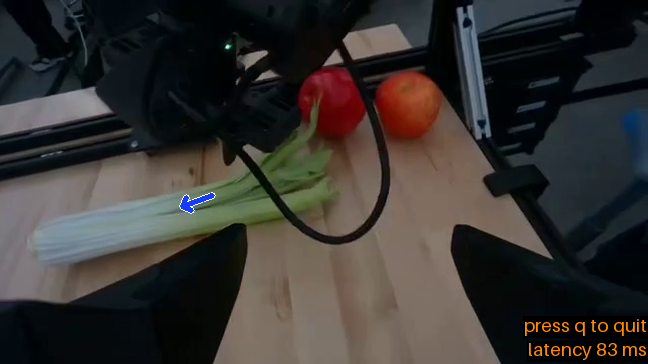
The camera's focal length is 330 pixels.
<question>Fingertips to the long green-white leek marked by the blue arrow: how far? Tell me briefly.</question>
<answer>282 mm.</answer>
